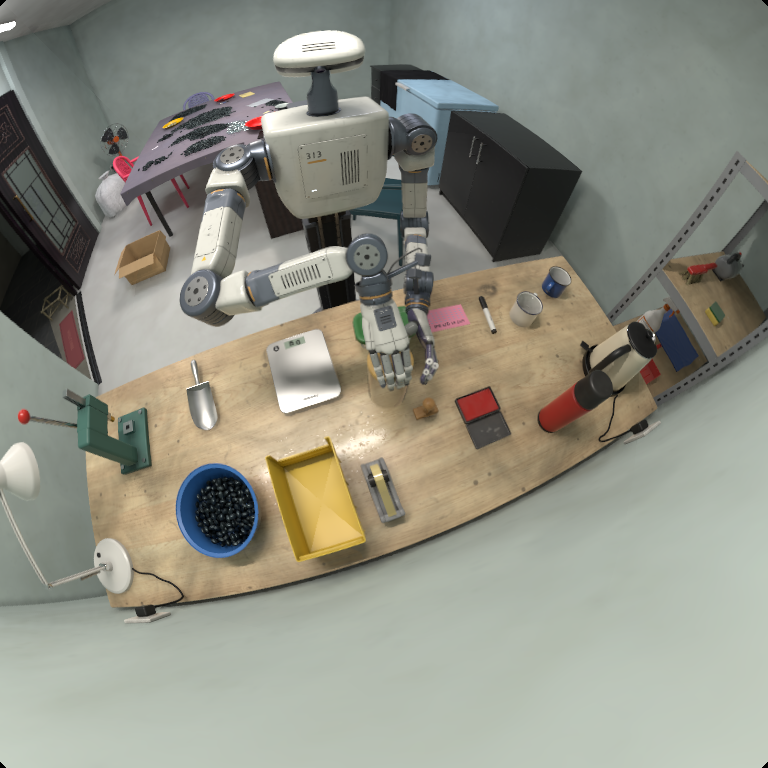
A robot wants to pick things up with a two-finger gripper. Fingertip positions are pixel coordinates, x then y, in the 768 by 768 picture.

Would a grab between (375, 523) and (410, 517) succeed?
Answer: No

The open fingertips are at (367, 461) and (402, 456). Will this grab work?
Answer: No

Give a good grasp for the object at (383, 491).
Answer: [[367, 494], [396, 483]]

